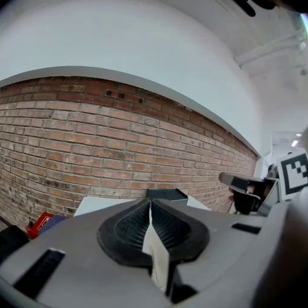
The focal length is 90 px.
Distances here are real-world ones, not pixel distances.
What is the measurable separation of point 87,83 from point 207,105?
2.543 ft

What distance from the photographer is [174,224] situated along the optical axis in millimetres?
67

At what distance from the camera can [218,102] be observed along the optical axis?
1.855 ft

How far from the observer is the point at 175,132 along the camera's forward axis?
62.4cm

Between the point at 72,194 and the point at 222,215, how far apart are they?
2.276 ft

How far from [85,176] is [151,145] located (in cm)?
44.9

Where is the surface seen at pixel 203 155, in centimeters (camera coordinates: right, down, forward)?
(44.0, 1.3, 75.2)

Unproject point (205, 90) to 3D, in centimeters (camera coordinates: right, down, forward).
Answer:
(35.9, -43.9, 50.9)

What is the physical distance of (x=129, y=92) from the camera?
19.02 inches

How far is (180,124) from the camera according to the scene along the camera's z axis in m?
0.631

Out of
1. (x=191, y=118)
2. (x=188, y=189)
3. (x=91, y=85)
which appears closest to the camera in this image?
(x=91, y=85)

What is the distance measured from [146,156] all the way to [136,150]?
0.077 meters

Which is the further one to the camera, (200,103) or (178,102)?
(178,102)

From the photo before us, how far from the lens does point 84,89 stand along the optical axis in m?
0.385

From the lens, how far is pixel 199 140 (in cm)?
71.6

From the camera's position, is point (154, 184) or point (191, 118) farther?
point (191, 118)

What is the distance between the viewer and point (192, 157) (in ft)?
2.306
